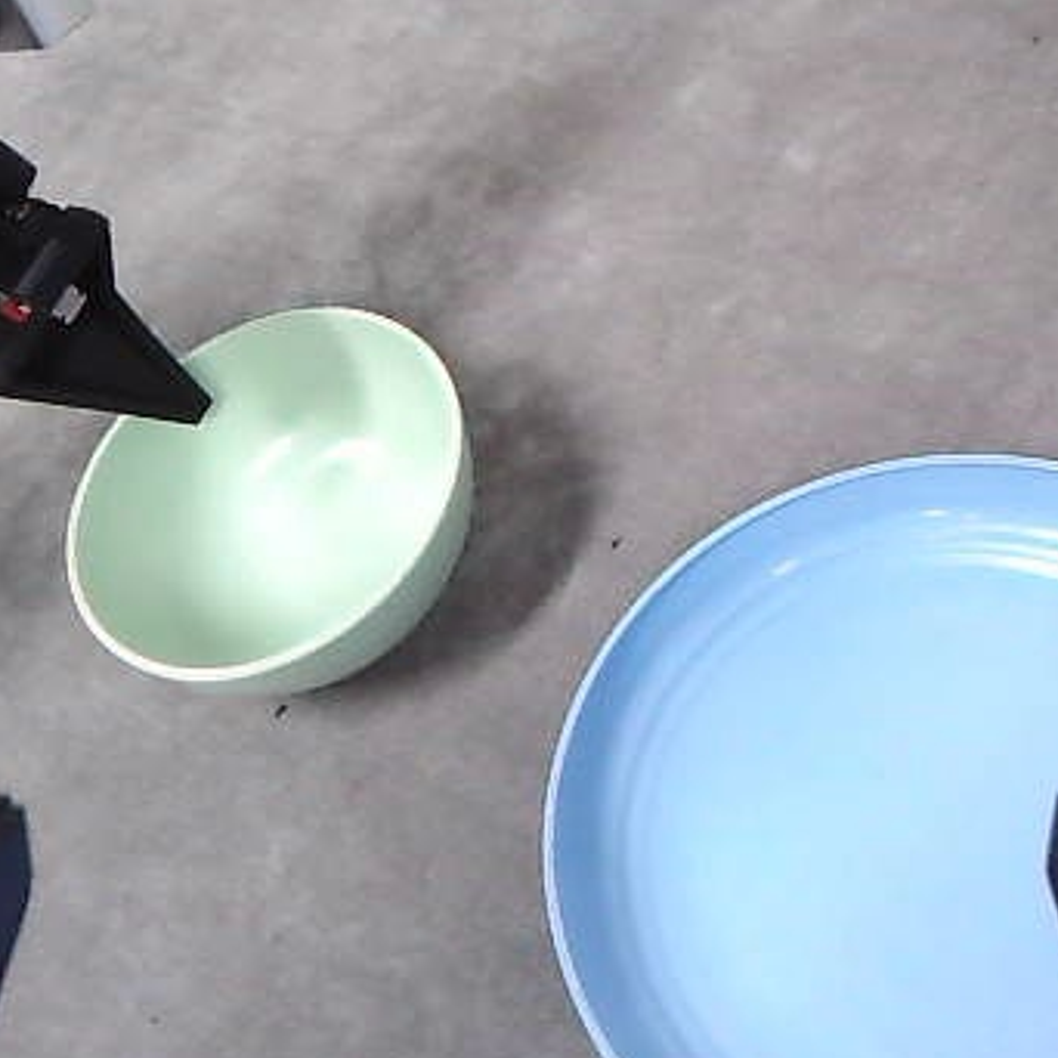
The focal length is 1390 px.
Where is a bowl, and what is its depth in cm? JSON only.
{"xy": [273, 505], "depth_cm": 49.1}
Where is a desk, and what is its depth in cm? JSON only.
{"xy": [855, 109], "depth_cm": 51.5}
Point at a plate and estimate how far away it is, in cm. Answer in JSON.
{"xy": [979, 849], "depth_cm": 34.7}
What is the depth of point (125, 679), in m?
0.49
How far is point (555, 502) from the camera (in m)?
0.46
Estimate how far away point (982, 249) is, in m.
0.46
